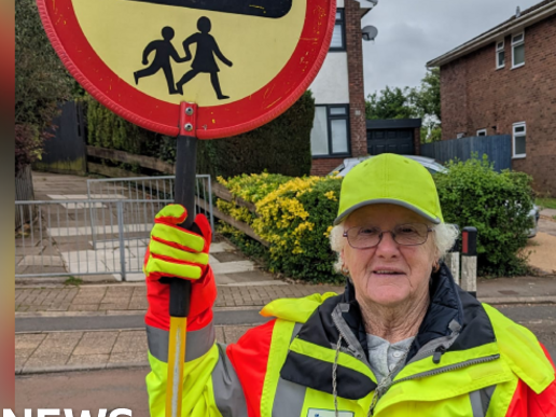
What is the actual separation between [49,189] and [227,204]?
8038 mm

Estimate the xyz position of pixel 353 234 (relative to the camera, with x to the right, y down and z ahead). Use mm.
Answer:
(241, 81, 1871)

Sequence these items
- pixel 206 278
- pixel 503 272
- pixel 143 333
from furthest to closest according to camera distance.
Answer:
pixel 503 272
pixel 143 333
pixel 206 278

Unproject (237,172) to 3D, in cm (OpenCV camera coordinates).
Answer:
(-81, -76, 1282)

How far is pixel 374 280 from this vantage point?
1.81 meters

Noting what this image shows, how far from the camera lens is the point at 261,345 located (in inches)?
73.5

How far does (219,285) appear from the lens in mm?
8578

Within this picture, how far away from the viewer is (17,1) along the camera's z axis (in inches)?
402

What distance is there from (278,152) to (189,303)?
11356 millimetres

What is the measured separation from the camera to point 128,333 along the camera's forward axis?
6.62 metres

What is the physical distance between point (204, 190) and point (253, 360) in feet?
32.1

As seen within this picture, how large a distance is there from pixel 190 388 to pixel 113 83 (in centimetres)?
91

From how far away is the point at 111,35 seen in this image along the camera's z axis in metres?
1.49

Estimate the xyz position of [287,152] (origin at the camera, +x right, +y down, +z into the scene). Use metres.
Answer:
(0.23, -1.22, 13.08)

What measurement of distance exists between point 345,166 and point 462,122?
49.8 ft

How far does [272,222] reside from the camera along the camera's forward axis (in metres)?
9.08

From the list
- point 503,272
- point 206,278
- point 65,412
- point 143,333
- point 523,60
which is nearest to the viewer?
point 206,278

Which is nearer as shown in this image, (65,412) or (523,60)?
(65,412)

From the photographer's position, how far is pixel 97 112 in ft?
66.5

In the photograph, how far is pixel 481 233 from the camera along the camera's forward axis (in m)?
8.83

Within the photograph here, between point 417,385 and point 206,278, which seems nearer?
point 417,385

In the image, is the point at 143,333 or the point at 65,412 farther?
the point at 143,333

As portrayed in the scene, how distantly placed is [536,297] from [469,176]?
220 cm
